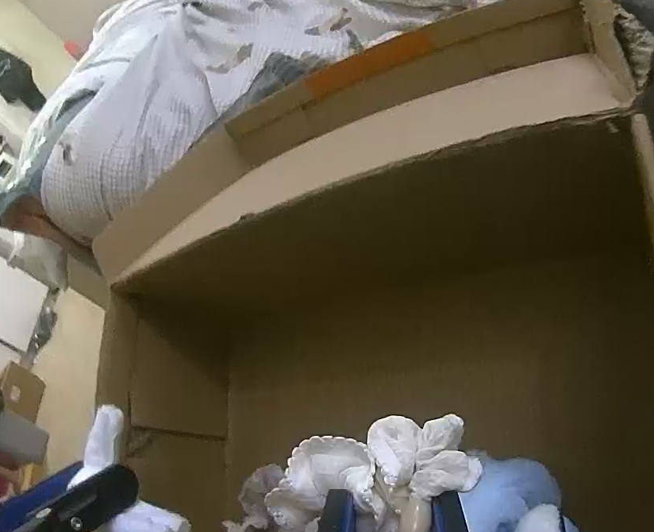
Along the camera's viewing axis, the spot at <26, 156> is seventy-seven centimetres out.
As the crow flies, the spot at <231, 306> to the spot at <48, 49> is three hundred seventy-eight centimetres.
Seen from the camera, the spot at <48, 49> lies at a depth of two hundred ninety-eight centimetres.
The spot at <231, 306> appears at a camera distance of thirty-two centimetres.
